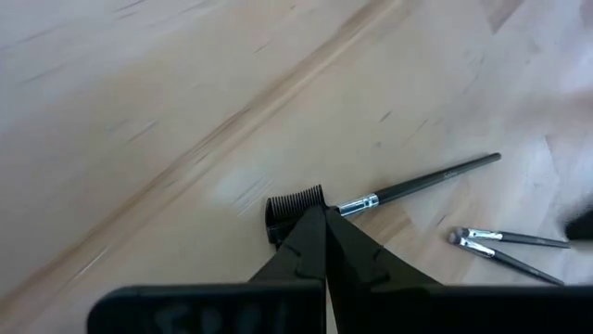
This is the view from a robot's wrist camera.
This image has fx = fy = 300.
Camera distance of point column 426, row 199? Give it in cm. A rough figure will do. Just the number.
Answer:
22
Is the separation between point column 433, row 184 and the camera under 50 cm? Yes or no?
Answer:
Yes.
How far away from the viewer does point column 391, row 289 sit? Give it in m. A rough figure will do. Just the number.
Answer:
0.05
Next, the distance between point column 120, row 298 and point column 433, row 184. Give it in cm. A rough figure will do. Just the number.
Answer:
22
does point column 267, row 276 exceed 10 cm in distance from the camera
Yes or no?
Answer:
No.
